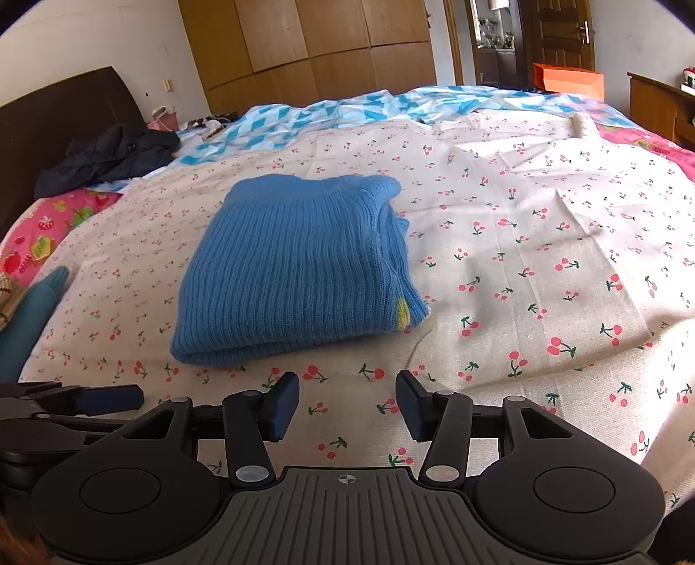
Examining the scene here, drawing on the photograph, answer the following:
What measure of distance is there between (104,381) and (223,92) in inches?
96.25

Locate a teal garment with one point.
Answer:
(35, 304)

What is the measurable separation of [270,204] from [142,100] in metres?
1.831

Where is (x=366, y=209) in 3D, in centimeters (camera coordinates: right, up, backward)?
(1.2, 6.0, -20.9)

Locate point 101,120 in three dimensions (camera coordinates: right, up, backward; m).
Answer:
(-1.048, 0.764, -0.917)

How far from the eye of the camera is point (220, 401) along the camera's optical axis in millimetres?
194

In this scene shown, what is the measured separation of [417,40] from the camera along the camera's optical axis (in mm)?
1621

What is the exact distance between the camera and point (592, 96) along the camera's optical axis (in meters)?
0.705

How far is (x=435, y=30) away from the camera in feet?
5.610

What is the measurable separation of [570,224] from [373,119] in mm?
572

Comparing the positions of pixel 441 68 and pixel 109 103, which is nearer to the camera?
pixel 109 103

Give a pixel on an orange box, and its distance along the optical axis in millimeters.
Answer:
(569, 81), 720 millimeters

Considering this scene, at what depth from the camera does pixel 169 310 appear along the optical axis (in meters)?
0.262

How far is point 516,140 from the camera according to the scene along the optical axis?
0.399 m

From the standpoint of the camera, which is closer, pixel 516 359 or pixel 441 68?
pixel 516 359

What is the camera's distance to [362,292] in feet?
0.588

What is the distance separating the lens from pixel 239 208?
10.19 inches

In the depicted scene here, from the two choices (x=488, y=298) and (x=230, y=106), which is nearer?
(x=488, y=298)

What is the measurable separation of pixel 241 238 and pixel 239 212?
3.6 centimetres
